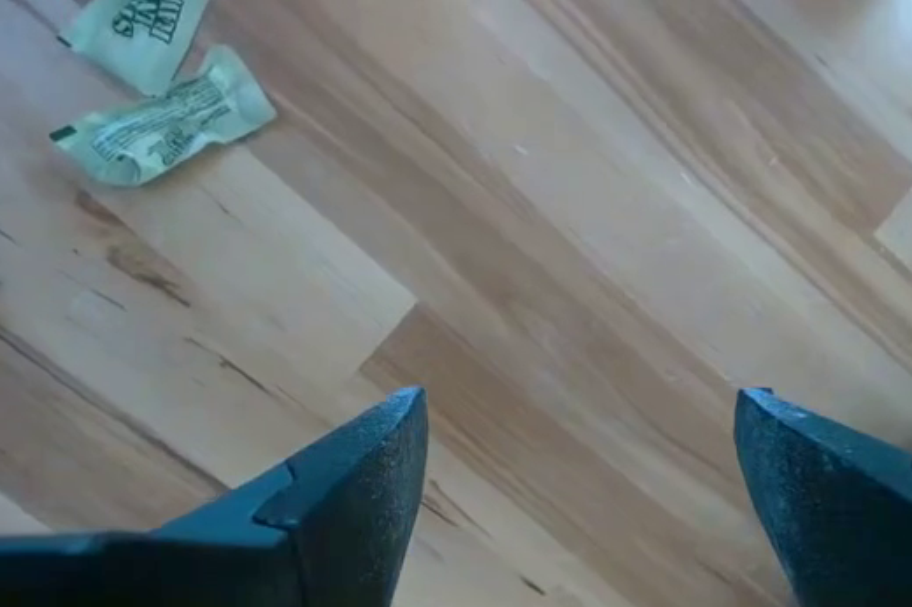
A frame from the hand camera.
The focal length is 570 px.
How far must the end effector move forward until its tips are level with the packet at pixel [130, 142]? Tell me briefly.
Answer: Estimated 3.7 inches.
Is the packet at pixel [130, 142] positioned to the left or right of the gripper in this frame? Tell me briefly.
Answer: Left, as far as I can tell.
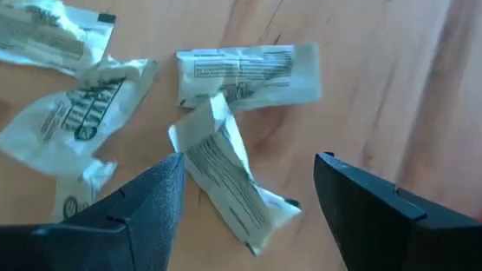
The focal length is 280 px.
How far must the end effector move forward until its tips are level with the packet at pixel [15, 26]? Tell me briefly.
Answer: Estimated 0.9 inches.
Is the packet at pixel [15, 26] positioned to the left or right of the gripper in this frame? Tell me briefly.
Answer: Left, as far as I can tell.
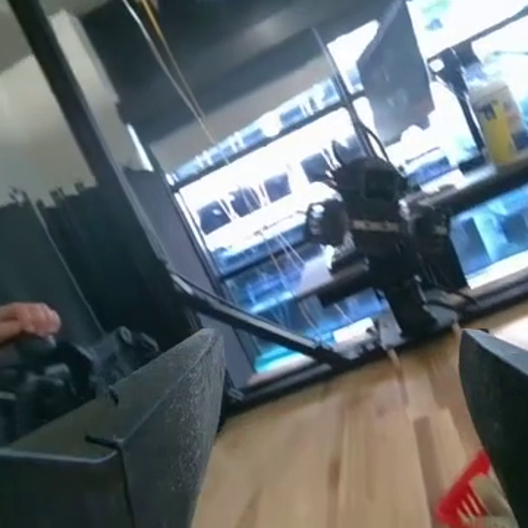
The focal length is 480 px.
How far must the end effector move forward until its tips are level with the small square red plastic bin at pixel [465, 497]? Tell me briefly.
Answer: Estimated 6.0 inches.
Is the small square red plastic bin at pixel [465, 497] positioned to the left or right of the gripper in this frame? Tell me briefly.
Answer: Right, as far as I can tell.
